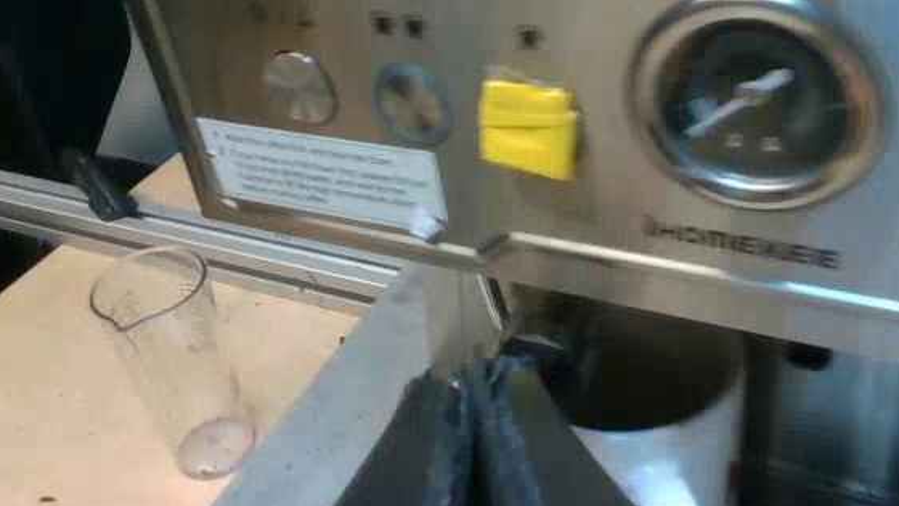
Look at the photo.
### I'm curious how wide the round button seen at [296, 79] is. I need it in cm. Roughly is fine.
Approximately 2 centimeters.

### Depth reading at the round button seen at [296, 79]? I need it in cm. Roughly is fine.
Approximately 23 centimeters.

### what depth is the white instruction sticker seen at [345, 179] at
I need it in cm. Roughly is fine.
Approximately 24 centimeters.

